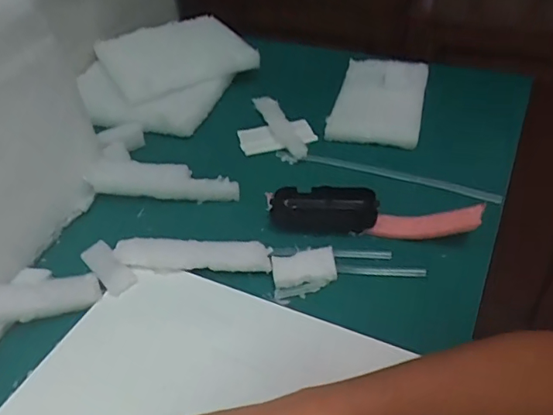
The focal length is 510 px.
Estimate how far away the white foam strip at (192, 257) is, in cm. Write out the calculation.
Edges: (113, 253), (268, 257)
Real size ≈ 15.3 cm
Size in pixels = sqrt((268 - 113)^2 + (257 - 253)^2) = 155 px
Distance = focal length * real size / size in pixels = 510 * 15.3 / 155 = 50.3 cm
